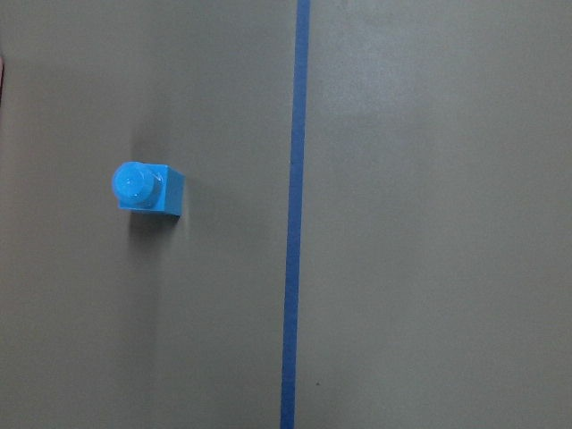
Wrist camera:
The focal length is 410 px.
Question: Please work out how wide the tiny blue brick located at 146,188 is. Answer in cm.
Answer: 3.2

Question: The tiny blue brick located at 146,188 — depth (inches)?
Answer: 10.1

